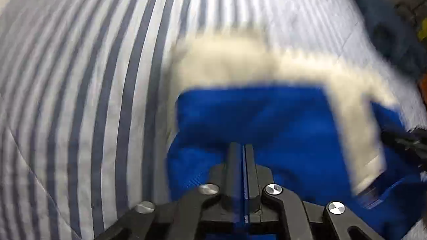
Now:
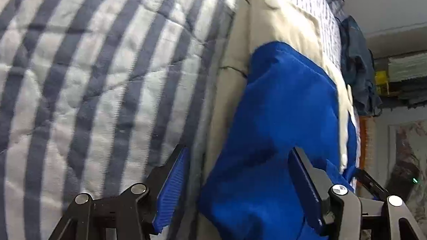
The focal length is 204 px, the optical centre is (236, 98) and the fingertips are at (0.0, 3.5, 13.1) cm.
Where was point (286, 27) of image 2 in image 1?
[197, 68]
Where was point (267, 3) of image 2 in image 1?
[177, 52]
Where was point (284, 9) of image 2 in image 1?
[195, 48]
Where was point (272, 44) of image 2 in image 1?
[181, 96]
